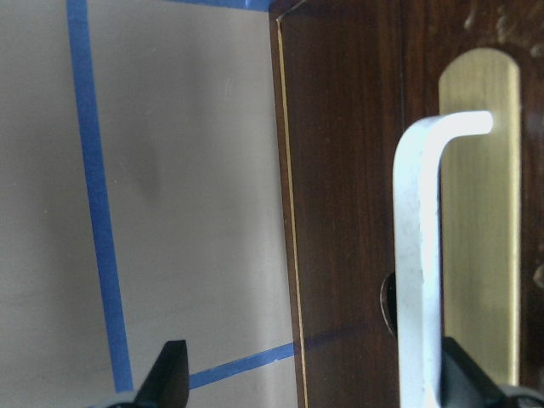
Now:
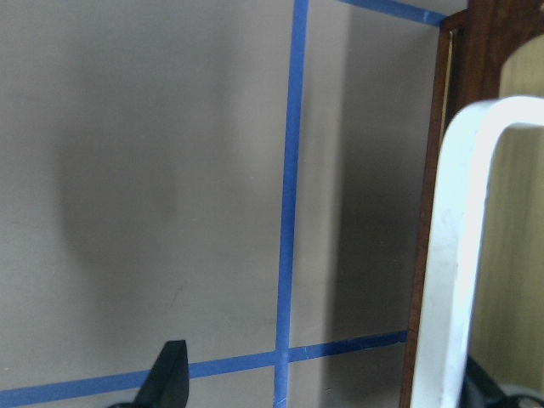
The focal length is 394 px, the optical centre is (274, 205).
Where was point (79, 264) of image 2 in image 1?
out of view
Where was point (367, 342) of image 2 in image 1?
[235, 368]
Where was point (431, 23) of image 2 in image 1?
[256, 9]
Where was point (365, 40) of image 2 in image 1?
[175, 37]
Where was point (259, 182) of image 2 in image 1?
[59, 215]
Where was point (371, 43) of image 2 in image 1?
[182, 40]
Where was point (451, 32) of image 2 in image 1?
[278, 20]
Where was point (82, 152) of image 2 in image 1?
out of view
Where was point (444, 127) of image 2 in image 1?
[285, 123]
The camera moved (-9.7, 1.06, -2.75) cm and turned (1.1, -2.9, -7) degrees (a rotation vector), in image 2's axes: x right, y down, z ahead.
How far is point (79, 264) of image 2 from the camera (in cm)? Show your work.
Same point in image 1: out of view, so can't triangulate
Depth ≈ 21.2 cm
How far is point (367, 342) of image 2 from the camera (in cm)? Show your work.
Same point in image 1: (235, 368)
Lens distortion: small
Without the rotation = (235, 368) rotated by (-1.1, 2.9, 7) degrees = (235, 371)
Disparity in x = 235 − 367 = -132 px
Pixels from centre = 235 − 274 = -39 px
Depth = (focal length × move right − pixels from centre × move ahead) / disparity = (394 × (-9.7) − (-39) × (-2.75)) / (-132) = (-3821.8 − 107.25) / (-132) = -3929.05 / (-132) = 29.8 cm
